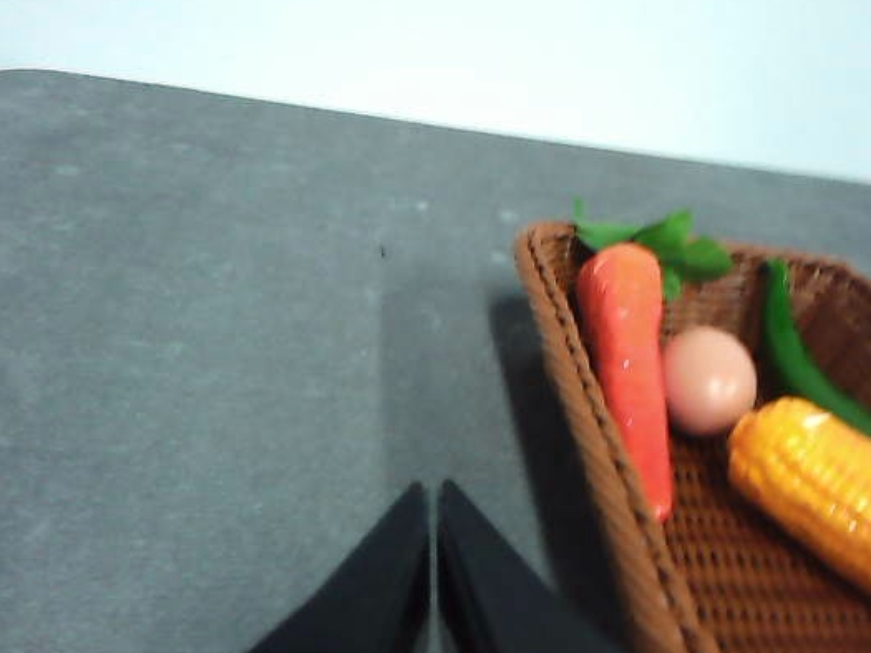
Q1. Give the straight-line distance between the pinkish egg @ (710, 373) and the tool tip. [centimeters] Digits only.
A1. 23.2

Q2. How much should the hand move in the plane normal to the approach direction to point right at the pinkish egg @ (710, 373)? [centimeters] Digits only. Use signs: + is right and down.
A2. 11.7, 6.3

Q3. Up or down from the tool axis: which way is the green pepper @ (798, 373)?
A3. down

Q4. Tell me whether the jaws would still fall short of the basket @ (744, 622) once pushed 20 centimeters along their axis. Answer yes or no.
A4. no

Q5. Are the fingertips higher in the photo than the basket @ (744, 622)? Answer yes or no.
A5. yes

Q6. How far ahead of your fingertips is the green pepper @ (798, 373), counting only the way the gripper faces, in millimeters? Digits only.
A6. 221

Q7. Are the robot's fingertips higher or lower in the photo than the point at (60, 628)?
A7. higher

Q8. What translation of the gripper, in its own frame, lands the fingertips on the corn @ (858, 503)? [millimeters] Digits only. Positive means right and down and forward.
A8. 145, 79, 117

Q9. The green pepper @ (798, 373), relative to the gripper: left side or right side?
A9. right

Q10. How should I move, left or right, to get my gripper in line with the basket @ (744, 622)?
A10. right

